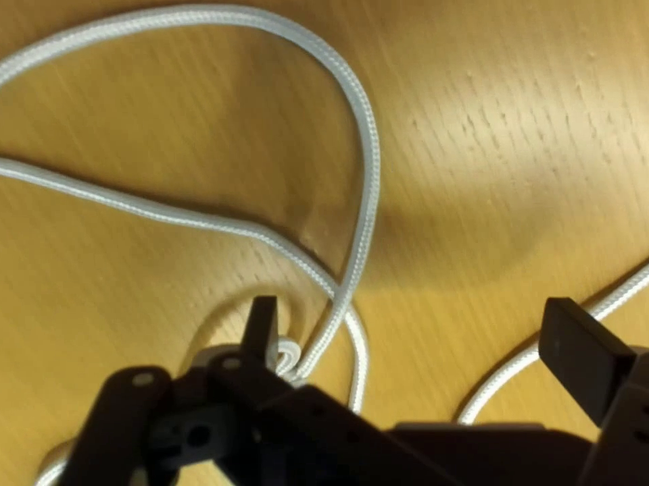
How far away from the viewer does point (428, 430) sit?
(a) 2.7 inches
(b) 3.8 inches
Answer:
(b)
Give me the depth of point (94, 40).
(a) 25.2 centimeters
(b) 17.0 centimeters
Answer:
(b)
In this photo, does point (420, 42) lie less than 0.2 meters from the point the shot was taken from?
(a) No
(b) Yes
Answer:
(b)
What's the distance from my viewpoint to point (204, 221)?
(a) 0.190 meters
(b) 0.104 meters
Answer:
(a)
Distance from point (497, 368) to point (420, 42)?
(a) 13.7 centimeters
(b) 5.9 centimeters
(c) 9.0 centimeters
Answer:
(a)
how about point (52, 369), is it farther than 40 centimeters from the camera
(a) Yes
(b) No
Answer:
(b)
